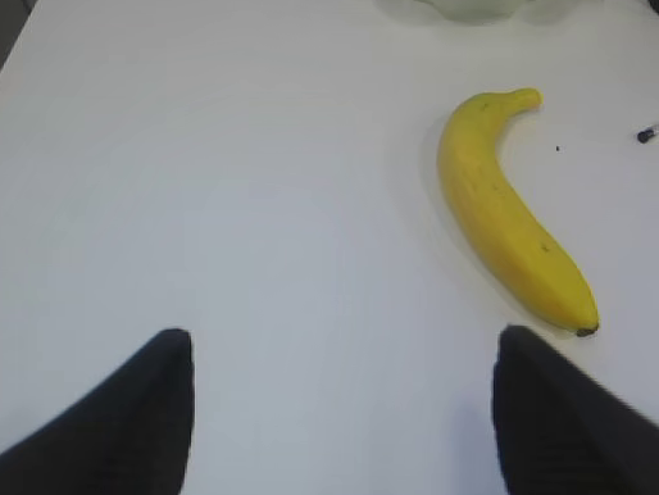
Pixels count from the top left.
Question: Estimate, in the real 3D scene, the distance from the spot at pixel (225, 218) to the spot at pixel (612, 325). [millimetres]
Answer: In the real scene, the spot at pixel (225, 218) and the spot at pixel (612, 325) are separated by 253 millimetres, point to point.

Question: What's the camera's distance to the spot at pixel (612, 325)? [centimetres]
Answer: The distance from the camera to the spot at pixel (612, 325) is 38.1 centimetres.

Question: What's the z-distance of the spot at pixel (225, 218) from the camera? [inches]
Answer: The spot at pixel (225, 218) lies at roughly 16.9 inches from the camera.

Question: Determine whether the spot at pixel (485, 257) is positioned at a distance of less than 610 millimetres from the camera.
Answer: Yes

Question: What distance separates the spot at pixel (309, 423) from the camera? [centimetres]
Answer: The distance between the lens and the spot at pixel (309, 423) is 35.1 centimetres.

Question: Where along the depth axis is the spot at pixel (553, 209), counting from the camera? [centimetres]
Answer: The camera sees the spot at pixel (553, 209) at a depth of 42.9 centimetres.

